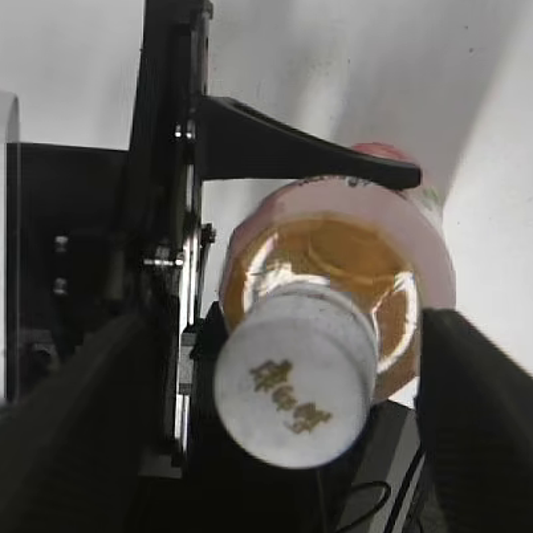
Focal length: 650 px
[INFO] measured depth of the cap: 11 centimetres
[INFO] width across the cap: 3 centimetres
